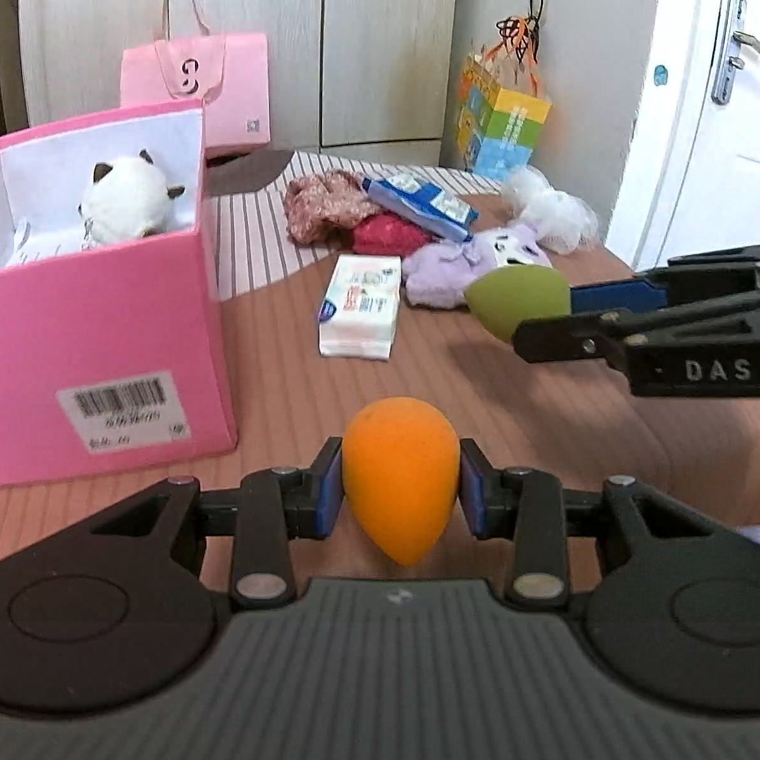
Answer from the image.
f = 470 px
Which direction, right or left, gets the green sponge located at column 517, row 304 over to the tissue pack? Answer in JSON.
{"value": "left"}
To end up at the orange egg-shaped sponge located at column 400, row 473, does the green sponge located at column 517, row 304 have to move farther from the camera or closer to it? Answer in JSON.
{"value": "closer"}
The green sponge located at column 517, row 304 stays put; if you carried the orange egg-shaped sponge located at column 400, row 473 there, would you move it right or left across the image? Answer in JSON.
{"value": "right"}
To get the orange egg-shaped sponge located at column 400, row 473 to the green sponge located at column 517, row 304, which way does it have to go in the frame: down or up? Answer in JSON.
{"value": "up"}
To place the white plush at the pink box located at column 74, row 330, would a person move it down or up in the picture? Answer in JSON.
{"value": "down"}
